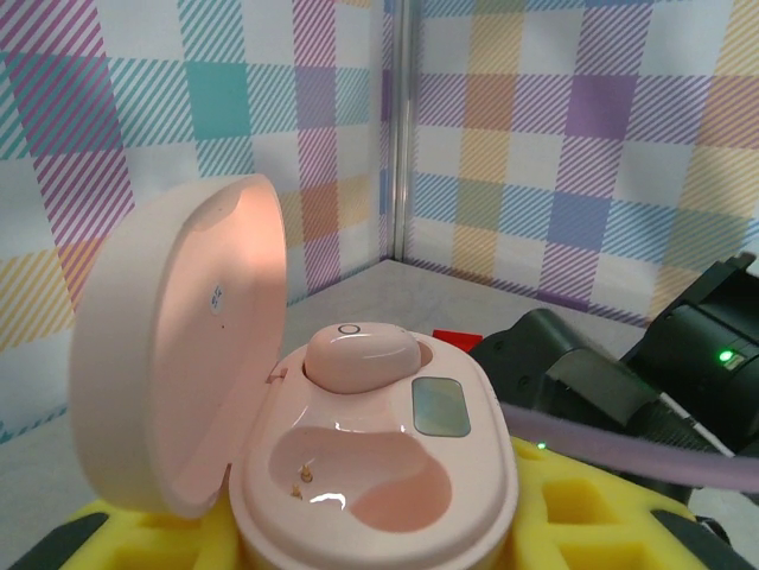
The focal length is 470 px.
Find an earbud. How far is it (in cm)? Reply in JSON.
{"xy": [362, 356], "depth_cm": 7.9}
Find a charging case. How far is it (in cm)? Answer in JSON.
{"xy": [394, 475], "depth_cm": 6.2}
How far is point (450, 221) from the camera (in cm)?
90.0
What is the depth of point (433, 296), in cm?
76.8
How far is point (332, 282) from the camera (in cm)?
84.5
